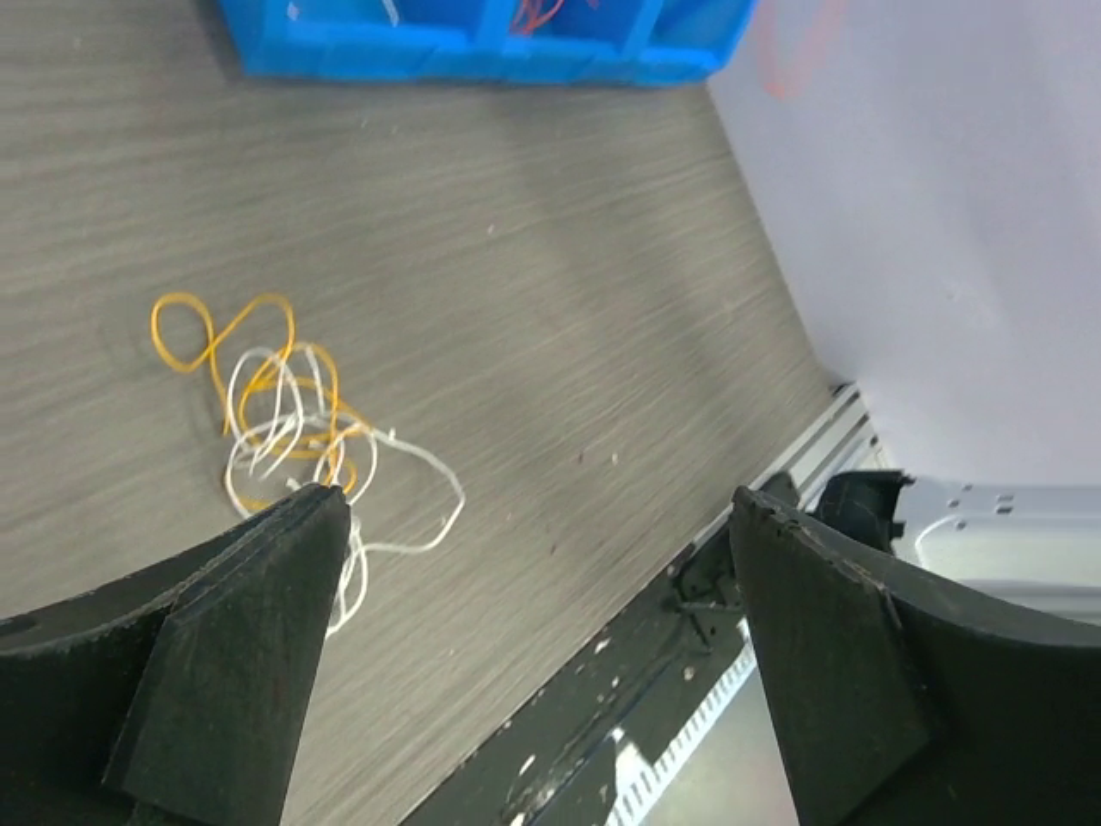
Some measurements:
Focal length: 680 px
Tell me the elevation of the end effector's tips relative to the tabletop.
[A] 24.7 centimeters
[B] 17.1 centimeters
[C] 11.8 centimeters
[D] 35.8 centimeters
A
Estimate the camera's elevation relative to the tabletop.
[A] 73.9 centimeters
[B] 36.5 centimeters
B
